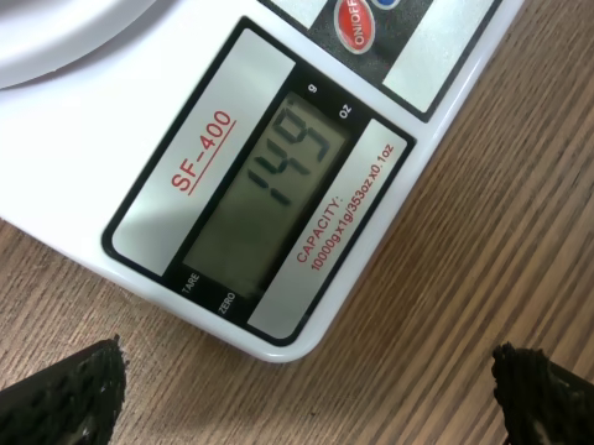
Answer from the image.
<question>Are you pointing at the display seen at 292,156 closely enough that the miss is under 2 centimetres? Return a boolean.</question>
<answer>False</answer>
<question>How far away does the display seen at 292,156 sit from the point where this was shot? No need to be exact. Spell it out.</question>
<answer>Ten centimetres.</answer>
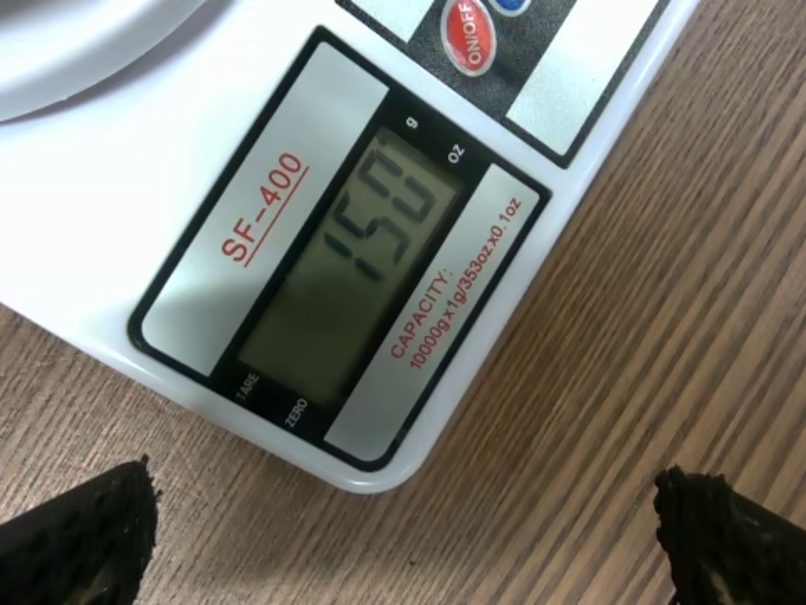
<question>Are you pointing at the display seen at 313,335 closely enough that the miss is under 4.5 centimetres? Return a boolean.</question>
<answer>True</answer>
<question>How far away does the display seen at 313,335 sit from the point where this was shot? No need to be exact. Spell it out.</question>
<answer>Ten centimetres.</answer>
